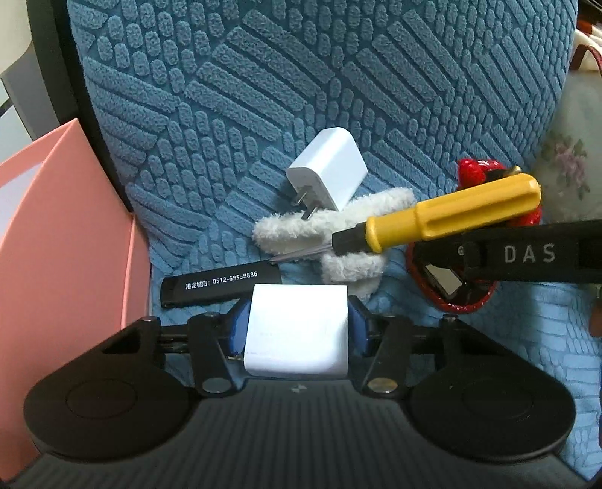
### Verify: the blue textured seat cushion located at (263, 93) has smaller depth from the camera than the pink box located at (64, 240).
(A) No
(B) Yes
A

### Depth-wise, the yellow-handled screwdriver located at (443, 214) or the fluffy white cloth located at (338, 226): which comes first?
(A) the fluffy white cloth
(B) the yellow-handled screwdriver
B

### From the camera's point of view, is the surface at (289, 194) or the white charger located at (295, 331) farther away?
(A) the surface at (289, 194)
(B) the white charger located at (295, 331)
A

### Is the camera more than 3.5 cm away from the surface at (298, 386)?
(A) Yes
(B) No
A

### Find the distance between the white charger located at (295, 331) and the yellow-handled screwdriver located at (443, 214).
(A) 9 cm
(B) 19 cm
A

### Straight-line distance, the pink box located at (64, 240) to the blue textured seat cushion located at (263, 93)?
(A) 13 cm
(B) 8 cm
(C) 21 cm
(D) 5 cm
A

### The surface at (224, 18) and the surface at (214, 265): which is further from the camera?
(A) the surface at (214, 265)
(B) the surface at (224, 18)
A

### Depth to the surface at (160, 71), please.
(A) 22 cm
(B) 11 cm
B

